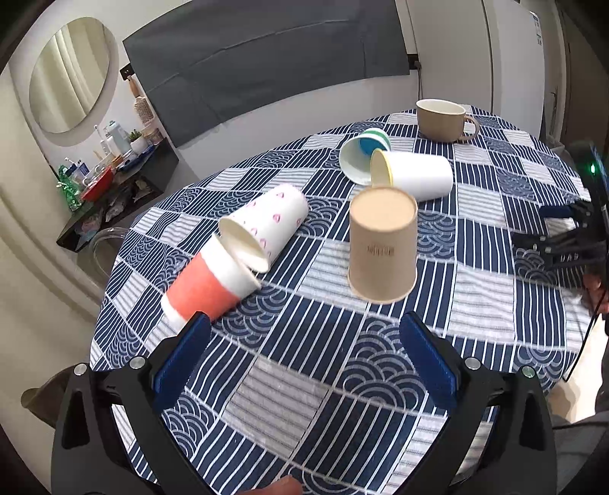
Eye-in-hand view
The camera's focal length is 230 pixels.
Comparing how far the point at (x=244, y=374) and the point at (x=247, y=58) are from the camera, the nearer is the point at (x=244, y=374).
Comparing how far the point at (x=428, y=401) and the point at (x=126, y=219) are from the camera, the nearer is the point at (x=428, y=401).
Comparing how far the point at (x=295, y=208) and the point at (x=333, y=331) are from the camera, the nearer is the point at (x=333, y=331).
The camera is separated from the point at (x=348, y=268) by 24.1 cm.
The distance of the point at (x=244, y=374) from the point at (x=247, y=58) is about 102.0 cm.
